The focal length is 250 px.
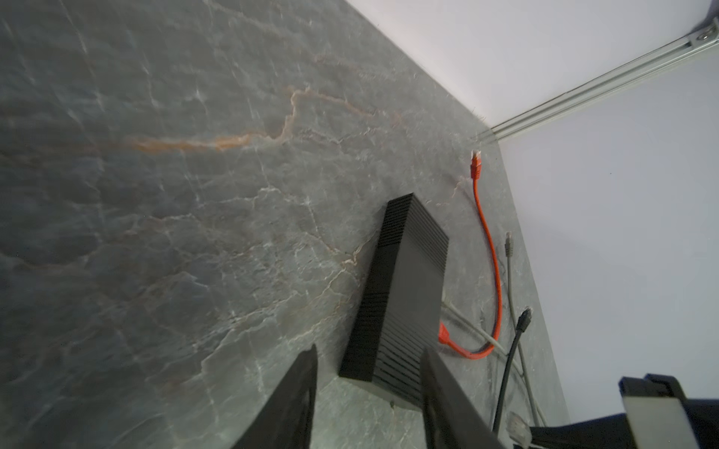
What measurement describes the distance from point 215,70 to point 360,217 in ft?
0.42

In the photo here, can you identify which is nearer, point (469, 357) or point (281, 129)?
point (281, 129)

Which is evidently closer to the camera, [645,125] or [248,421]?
[248,421]

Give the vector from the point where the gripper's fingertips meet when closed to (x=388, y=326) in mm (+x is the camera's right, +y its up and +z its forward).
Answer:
(16, -11, 64)

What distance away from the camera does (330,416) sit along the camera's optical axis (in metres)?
0.15

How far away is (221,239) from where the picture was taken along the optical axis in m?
0.13

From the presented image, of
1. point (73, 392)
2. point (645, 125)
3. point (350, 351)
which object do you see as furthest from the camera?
point (645, 125)

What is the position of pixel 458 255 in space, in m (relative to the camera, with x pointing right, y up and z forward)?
(0.119, -0.041, 0.320)

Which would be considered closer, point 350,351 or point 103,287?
point 103,287

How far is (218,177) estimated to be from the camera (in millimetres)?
132

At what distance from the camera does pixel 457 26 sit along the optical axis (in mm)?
356

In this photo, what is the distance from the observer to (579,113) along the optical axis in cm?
59.5

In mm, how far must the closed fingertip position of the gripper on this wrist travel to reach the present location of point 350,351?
71

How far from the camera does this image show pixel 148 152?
0.369ft

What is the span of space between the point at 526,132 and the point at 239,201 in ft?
2.45

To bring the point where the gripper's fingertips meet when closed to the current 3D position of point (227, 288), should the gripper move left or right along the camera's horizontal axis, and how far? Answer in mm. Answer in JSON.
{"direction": "left", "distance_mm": 66}

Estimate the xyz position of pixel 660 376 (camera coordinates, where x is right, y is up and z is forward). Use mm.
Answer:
(203, -100, 173)

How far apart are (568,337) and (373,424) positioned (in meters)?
0.64

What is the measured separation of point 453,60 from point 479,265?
1.018ft

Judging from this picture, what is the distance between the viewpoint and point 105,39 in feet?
0.36

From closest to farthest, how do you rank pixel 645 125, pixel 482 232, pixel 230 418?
1. pixel 230 418
2. pixel 482 232
3. pixel 645 125

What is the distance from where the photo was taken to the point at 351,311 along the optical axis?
0.571ft

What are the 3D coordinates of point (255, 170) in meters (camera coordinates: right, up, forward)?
(-0.063, 0.027, 0.147)

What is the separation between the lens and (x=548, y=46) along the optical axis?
1.431 ft

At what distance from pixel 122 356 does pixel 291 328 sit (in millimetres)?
69

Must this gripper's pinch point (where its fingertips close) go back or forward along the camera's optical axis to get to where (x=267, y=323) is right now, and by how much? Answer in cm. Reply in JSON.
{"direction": "forward", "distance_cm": 3.9}

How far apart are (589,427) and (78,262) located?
11.58 inches
